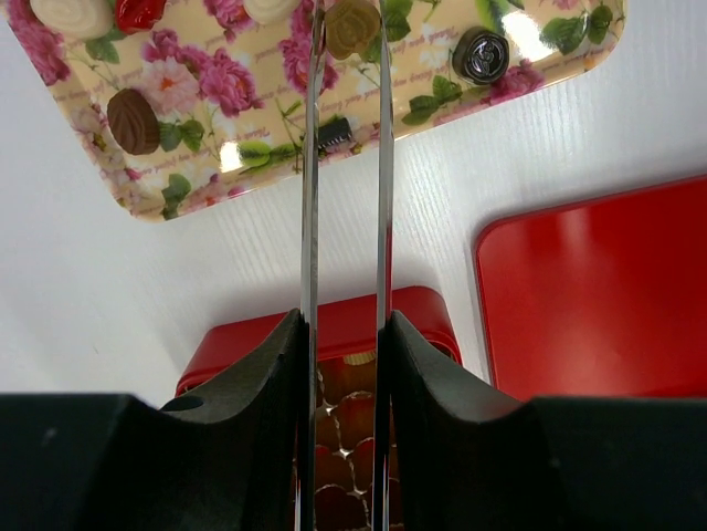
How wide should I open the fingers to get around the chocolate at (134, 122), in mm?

25 mm

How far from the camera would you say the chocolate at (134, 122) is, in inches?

9.4 in

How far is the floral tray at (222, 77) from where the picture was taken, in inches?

9.4 in

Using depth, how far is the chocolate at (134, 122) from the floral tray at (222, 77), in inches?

2.2 in

